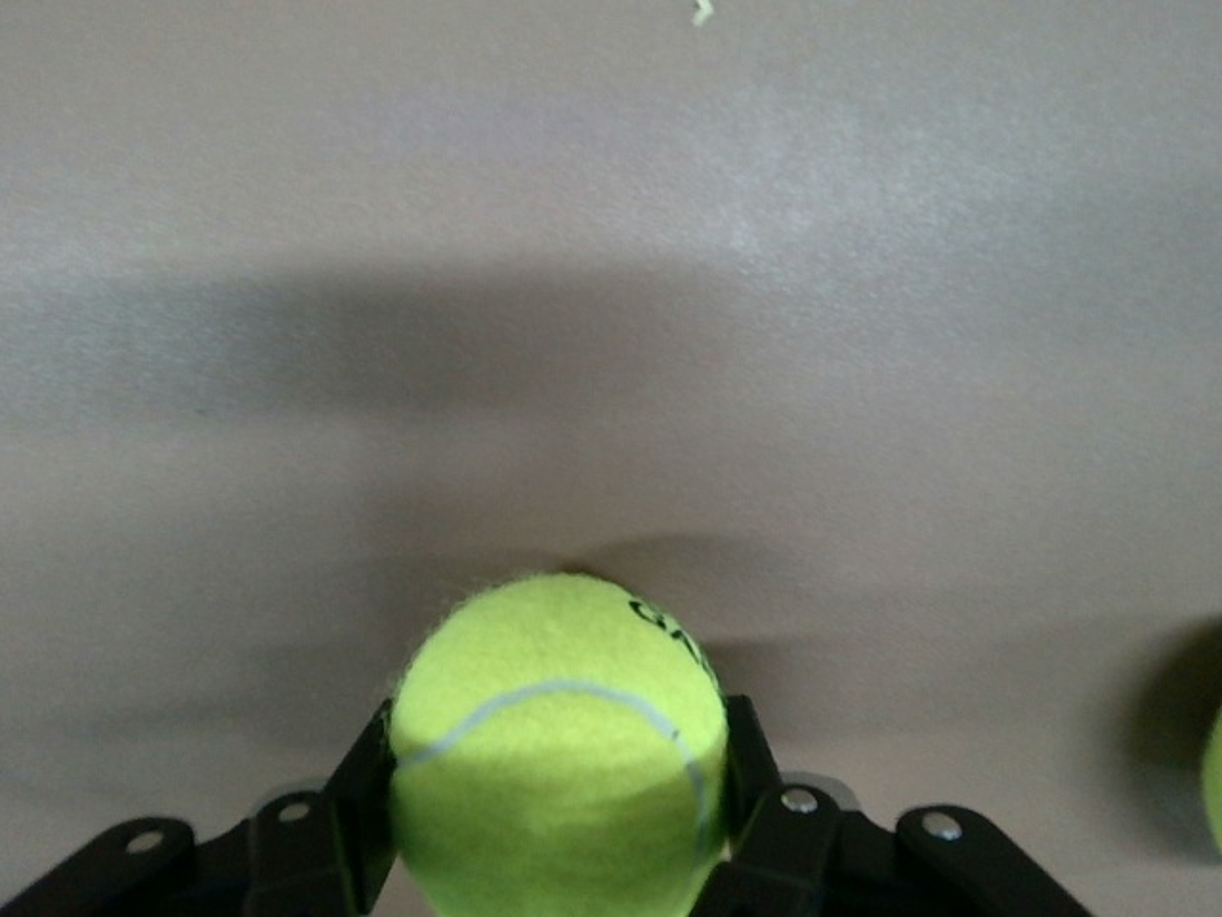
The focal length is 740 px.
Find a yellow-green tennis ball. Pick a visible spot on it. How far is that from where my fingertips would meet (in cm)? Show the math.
Where the fingertips would meet: pixel (566, 730), depth ≈ 16.4 cm
Yellow-green tennis ball: pixel (558, 717), depth ≈ 11.4 cm
Ahead = object depth − fingertip depth = 11.4 − 16.4 = -5.0 cm
Right of the fingertips ≈ 0.2 cm
Down from the fingertips ≈ -2.0 cm
Distance = √(ahead² + right² + down²) = √((-5.0)² + 0.2² + (-2.0)²) = 5.4 cm
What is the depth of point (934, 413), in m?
0.154
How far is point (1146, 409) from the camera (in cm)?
15.3
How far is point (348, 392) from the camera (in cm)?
15.5
